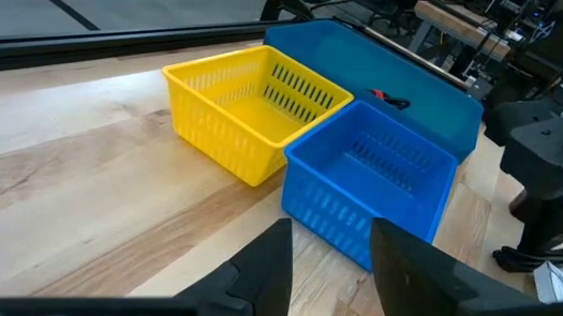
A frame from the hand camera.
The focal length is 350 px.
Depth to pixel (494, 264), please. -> 11.9 in
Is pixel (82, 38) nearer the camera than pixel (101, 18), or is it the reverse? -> pixel (82, 38)
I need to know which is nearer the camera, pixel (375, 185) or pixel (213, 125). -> pixel (213, 125)
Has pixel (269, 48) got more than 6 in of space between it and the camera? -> yes
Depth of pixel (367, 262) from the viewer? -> 9.5 in
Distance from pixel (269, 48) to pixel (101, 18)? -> 97.9 in
